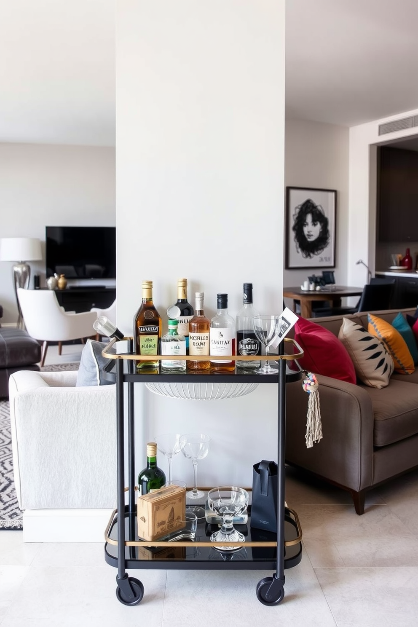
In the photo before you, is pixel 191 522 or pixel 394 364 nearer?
pixel 191 522

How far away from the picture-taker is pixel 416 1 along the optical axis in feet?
11.7

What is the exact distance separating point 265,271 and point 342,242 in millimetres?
5437

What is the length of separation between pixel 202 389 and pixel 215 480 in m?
0.42

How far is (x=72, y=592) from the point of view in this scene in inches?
70.2

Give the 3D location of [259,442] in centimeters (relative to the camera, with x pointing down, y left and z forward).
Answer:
(51, -20, 208)

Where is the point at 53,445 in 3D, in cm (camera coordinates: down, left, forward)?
(52, 62, 209)

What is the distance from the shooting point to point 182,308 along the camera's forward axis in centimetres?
184

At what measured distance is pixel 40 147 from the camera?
7301 mm

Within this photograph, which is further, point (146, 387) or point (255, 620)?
point (146, 387)

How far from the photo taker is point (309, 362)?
270 centimetres

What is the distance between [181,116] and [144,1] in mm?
410

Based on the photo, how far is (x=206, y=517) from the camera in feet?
6.22

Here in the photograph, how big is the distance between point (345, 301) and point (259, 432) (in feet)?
17.7

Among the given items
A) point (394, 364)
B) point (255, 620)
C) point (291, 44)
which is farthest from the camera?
point (291, 44)

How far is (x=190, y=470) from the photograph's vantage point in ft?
6.82

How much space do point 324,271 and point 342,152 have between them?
1.72 meters

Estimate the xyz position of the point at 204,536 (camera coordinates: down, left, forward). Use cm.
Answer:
(76, 2, 180)

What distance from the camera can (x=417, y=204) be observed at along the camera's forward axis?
746 cm

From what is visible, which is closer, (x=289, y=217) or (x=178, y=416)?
(x=178, y=416)

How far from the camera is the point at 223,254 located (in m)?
1.96

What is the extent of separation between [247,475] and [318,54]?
12.5 feet

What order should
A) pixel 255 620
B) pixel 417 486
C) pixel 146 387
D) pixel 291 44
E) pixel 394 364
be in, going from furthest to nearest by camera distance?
1. pixel 291 44
2. pixel 394 364
3. pixel 417 486
4. pixel 146 387
5. pixel 255 620
